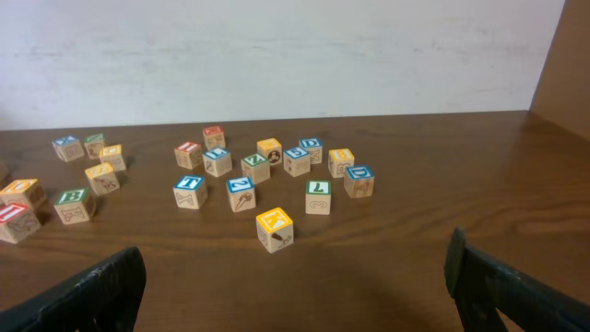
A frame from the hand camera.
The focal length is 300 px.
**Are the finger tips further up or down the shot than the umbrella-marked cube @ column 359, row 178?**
Down.

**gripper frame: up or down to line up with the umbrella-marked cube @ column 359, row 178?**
Down.

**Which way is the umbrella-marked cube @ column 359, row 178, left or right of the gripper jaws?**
Right.

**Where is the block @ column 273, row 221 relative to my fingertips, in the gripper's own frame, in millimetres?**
21mm to the left, then 110mm down, then 184mm forward.

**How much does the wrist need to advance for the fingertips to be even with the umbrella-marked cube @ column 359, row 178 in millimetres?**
265mm.

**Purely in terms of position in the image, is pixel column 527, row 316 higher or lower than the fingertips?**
Lower.

